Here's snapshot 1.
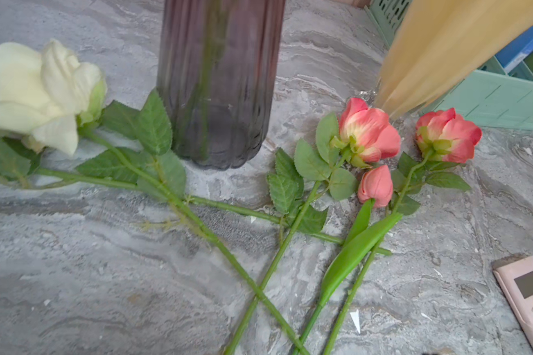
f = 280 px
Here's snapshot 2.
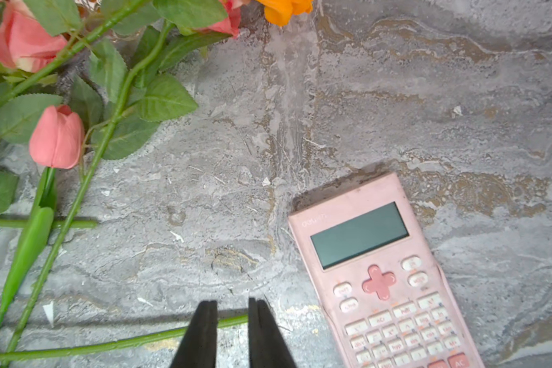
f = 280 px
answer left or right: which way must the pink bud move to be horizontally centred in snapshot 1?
left

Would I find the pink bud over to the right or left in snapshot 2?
left

